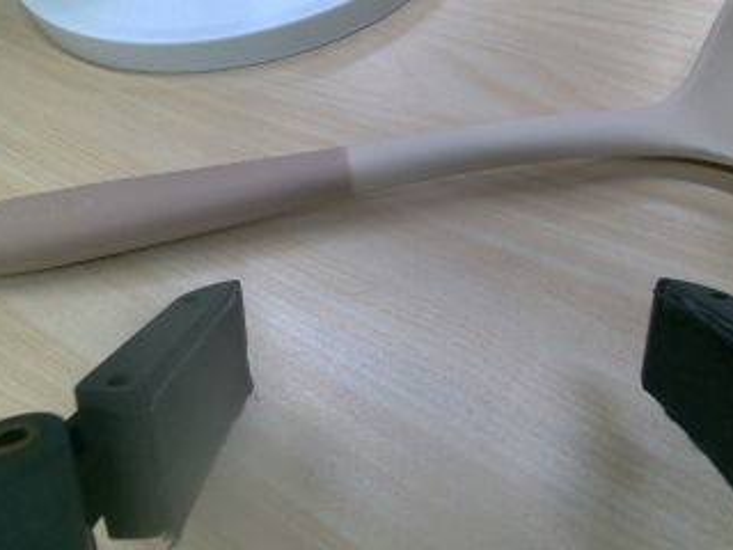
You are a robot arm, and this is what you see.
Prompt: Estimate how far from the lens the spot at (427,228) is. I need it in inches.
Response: 5.7

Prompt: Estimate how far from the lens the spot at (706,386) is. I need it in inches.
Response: 3.0

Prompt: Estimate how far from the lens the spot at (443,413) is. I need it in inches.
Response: 4.7

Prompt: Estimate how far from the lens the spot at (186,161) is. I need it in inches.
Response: 6.7

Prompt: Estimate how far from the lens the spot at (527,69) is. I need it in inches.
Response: 6.8

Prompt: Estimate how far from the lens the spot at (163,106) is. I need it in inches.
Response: 7.4

